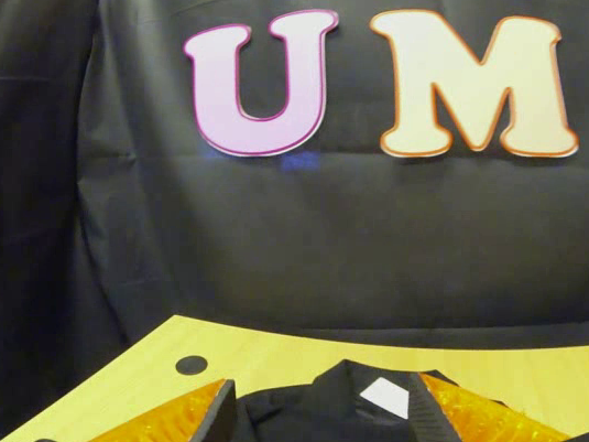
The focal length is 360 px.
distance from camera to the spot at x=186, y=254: 28.8 inches
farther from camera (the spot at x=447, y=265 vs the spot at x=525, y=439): the spot at x=447, y=265
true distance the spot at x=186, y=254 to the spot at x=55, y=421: 18.4 inches
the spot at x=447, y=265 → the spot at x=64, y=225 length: 32.9 inches
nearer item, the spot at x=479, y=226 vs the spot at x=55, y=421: the spot at x=55, y=421
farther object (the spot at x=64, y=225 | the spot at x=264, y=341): the spot at x=64, y=225
